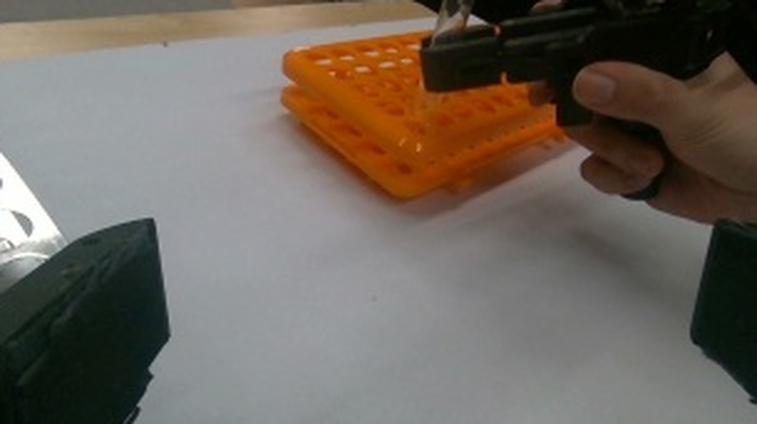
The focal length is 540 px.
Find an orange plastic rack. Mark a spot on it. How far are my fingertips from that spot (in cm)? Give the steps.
Where the fingertips would meet: at (419, 237), depth ≈ 11.2 cm
Orange plastic rack: at (418, 137), depth ≈ 29.8 cm
Forward = object depth − fingertip depth = 29.8 − 11.2 = 18.6 cm
Right of the fingertips ≈ 1.6 cm
Down from the fingertips ≈ -5.2 cm
Distance = √(forward² + right² + down²) = √(18.6² + 1.6² + (-5.2)²) = 19.4 cm
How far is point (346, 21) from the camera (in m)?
0.60
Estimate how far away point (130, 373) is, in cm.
7.9
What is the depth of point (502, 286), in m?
0.30
